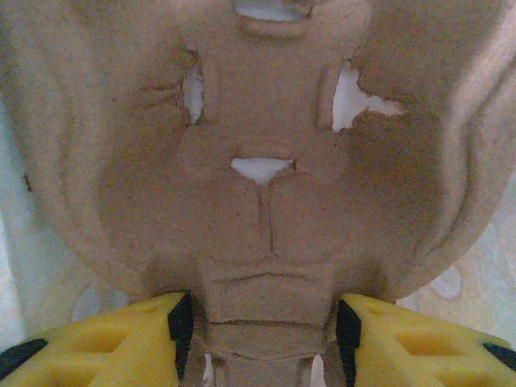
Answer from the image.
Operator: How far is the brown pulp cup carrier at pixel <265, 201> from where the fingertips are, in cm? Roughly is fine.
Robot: I estimate 3 cm.
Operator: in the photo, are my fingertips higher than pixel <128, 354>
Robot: Yes.
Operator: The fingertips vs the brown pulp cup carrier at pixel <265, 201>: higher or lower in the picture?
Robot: The fingertips are lower in the picture.
